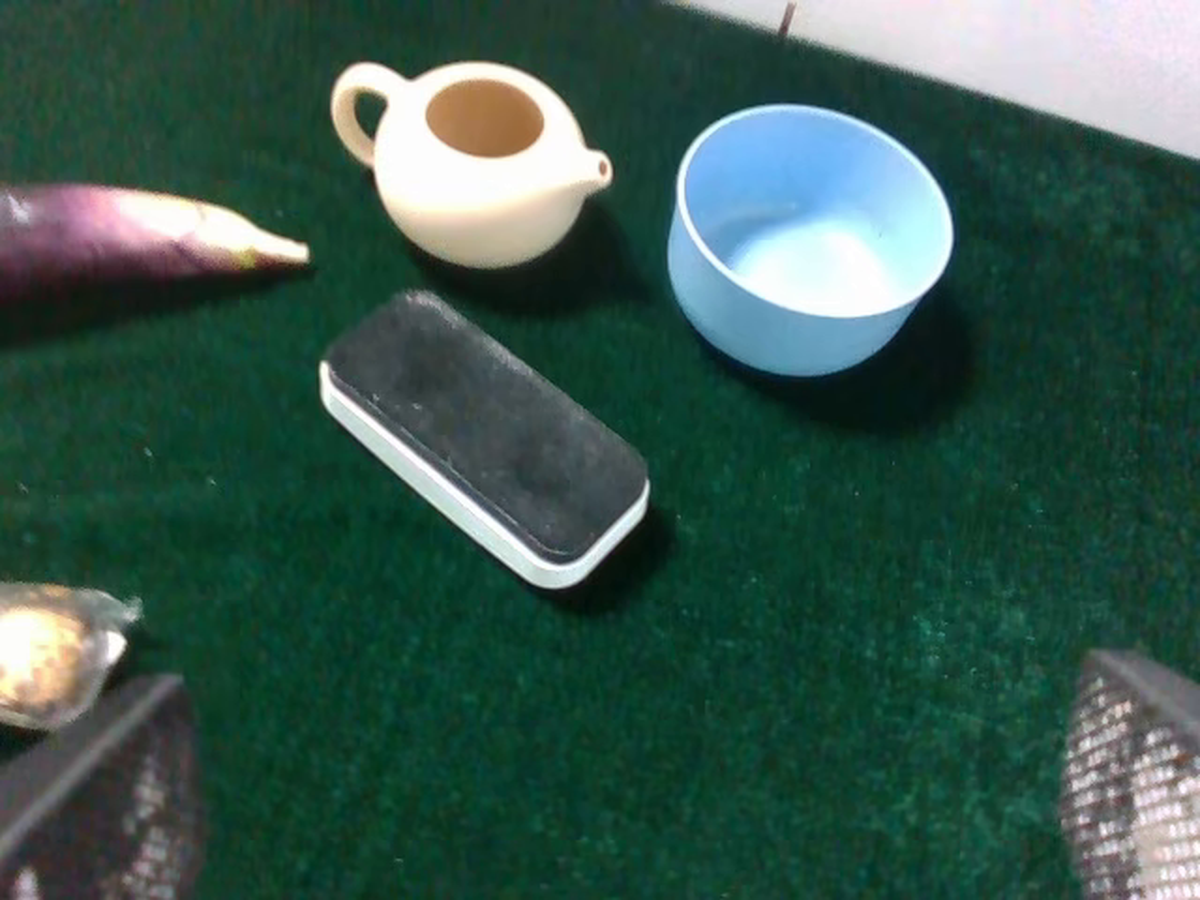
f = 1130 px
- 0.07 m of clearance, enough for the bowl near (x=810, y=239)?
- no
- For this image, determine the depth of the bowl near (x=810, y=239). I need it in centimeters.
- Maybe 51.8 cm.
